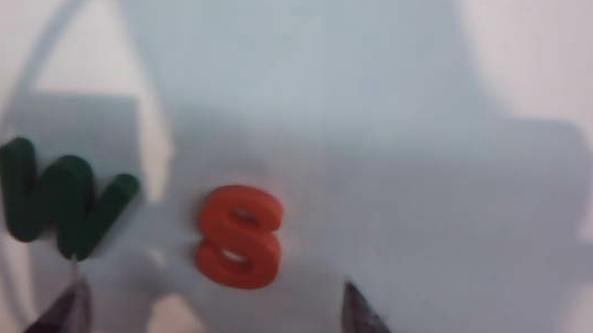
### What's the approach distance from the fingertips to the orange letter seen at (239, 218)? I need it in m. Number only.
0.024

